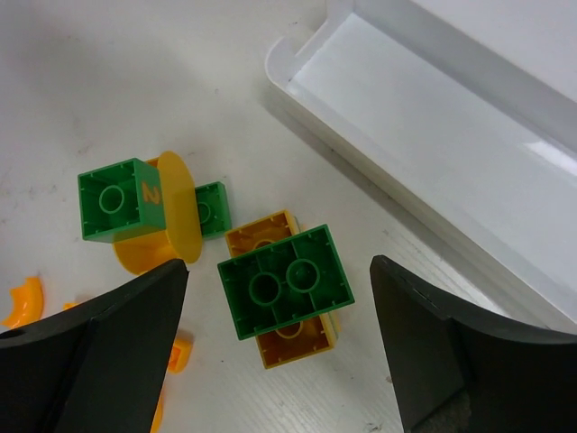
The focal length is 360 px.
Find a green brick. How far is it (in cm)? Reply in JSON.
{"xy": [287, 281], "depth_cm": 13.9}
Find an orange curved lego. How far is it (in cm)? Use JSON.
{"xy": [27, 297], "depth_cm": 23.8}
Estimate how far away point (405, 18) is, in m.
0.197
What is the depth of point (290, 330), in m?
0.152
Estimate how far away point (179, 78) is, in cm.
24.4
